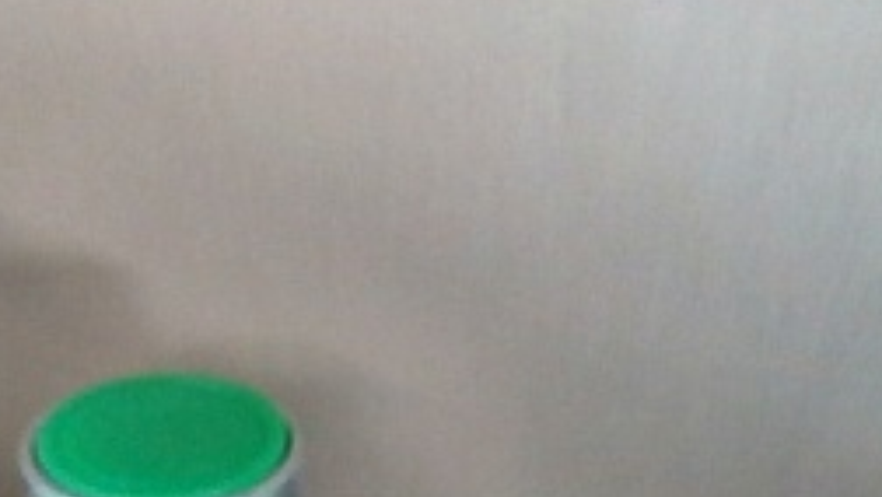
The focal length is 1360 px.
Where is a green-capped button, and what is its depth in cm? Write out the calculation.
Position in the image: (169, 439)
Edges: (33, 442), (288, 442)
Apparent span = 288 - 33 = 255 px
Physical span ≈ 2.5 cm
Depth = focal length × physical span / apparent span = 1360 × 2.5 / 255 = 13.3 cm
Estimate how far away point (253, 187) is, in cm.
16.5
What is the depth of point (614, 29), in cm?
16.3
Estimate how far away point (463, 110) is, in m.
0.164
